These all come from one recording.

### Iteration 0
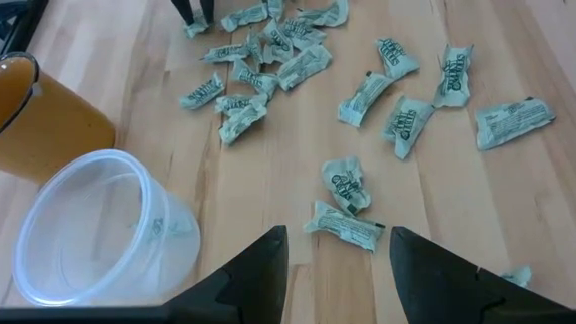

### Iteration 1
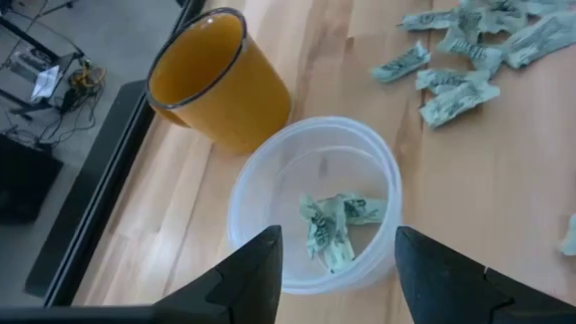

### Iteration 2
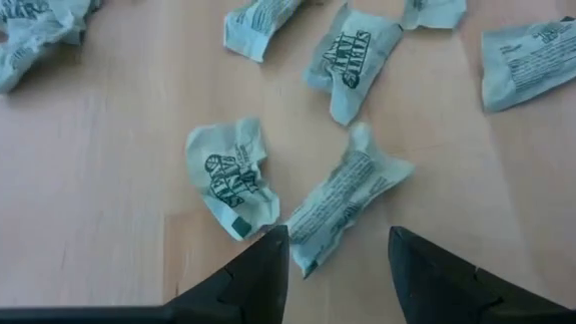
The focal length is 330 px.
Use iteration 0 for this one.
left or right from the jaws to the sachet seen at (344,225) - Right.
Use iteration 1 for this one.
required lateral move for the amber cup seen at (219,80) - Left.
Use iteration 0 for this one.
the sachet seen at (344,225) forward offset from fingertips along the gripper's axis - 12 cm.
